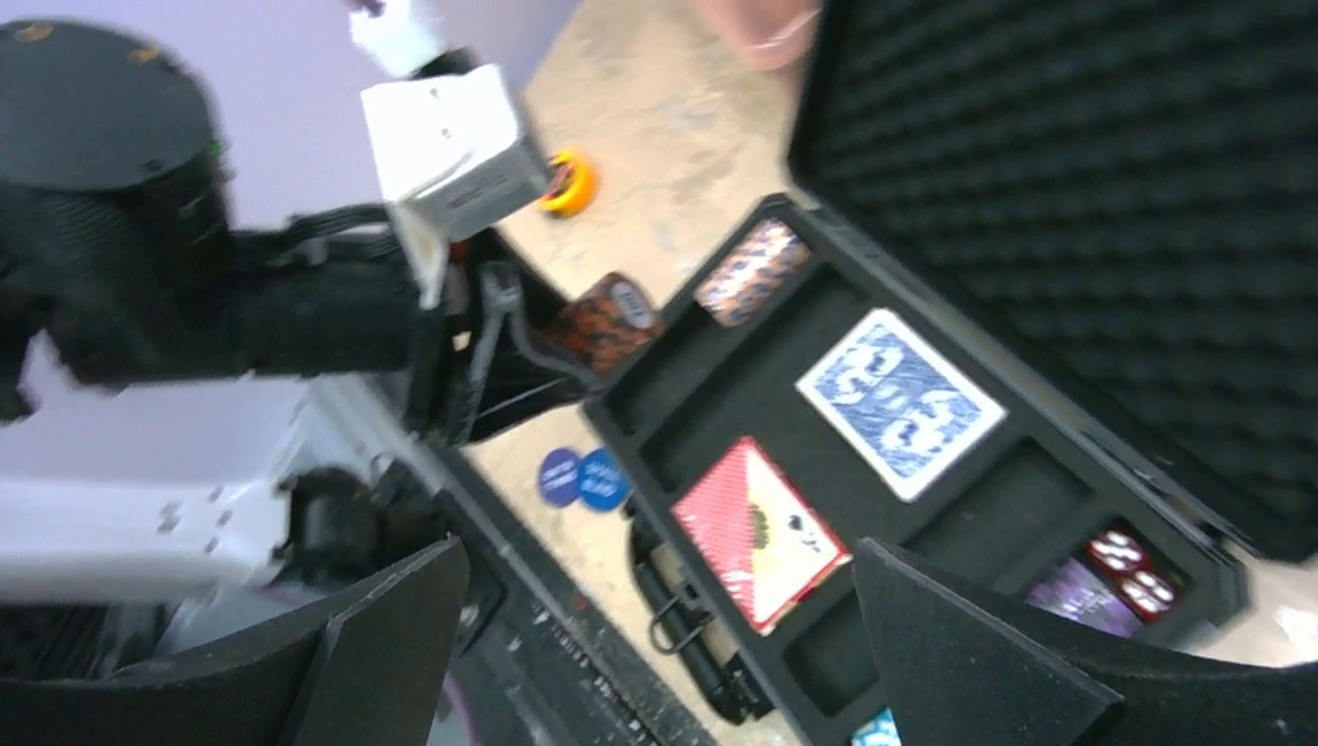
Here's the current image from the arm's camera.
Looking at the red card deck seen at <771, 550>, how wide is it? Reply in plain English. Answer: It measures about 0.088 meters.
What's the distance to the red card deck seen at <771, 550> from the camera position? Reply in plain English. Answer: About 0.374 meters from the camera.
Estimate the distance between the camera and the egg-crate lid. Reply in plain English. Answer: Roughly 0.304 meters from the viewpoint.
